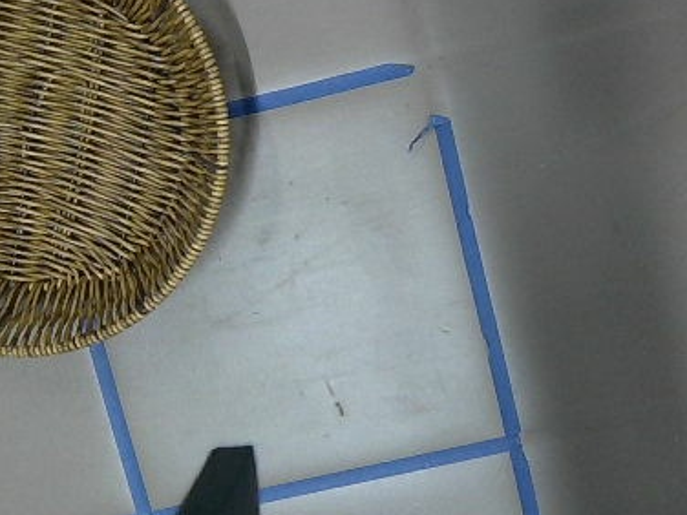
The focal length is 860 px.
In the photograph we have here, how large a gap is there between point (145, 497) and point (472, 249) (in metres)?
0.263

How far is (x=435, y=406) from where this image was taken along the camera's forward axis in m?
0.532

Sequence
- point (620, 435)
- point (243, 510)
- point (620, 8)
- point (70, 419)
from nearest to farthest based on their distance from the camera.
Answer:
point (243, 510)
point (620, 8)
point (620, 435)
point (70, 419)

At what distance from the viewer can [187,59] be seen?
18.90 inches

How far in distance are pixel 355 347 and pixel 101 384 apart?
0.160m

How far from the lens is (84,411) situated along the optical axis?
561 millimetres

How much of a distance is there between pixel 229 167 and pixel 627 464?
30.5 cm

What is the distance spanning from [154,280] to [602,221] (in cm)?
26.2

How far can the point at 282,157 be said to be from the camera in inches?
19.91

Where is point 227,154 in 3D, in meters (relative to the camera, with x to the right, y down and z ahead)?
(-0.062, -0.056, 0.468)

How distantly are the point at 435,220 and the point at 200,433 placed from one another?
0.201 m

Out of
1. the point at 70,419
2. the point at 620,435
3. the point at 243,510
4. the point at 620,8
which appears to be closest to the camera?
the point at 243,510

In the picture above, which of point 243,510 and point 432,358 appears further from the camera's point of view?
point 432,358

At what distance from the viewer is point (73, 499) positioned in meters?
0.578

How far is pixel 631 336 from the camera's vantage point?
50.6 centimetres

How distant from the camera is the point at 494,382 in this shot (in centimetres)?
52.4

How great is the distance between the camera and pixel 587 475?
531 millimetres

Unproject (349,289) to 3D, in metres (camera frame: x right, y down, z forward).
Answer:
(0.004, 0.019, 0.520)

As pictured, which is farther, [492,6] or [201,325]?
[201,325]

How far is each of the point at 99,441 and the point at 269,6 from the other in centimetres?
29.1

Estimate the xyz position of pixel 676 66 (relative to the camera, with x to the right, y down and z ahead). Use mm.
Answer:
(189, -108, 463)

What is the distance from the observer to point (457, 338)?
0.520m
